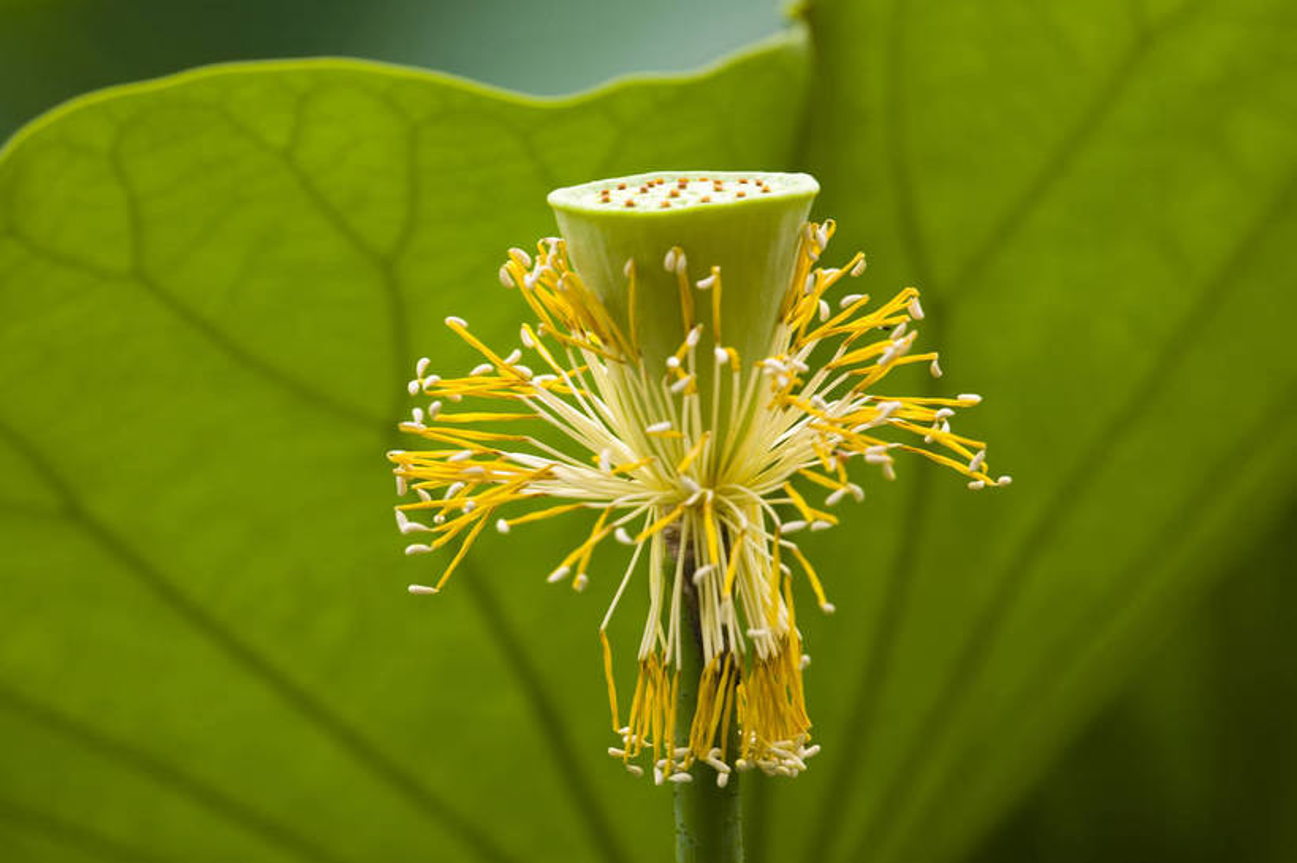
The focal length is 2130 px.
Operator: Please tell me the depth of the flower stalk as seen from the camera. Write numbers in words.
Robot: Twenty-six centimetres
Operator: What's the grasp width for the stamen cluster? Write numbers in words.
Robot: Seven centimetres
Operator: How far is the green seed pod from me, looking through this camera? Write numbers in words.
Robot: Twenty-four centimetres
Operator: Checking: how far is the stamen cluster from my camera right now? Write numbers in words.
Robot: Twenty-six centimetres
